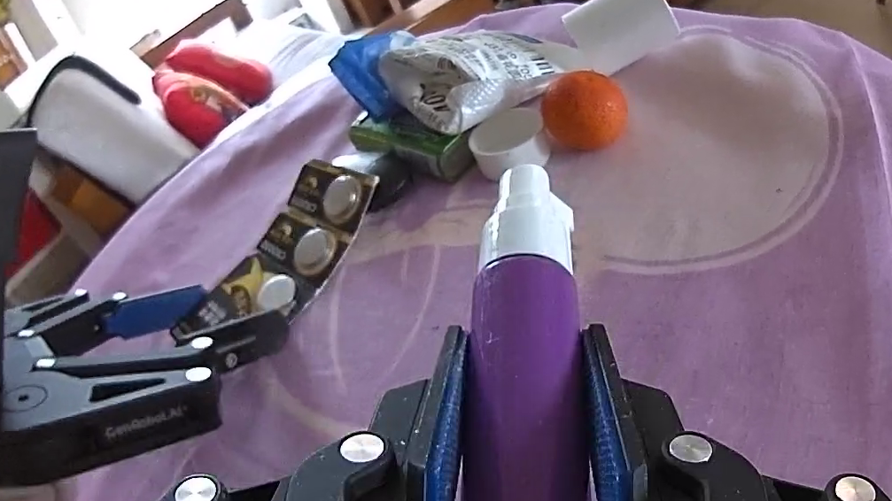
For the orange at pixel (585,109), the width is 3.7 cm.
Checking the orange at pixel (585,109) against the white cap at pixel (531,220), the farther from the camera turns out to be the orange.
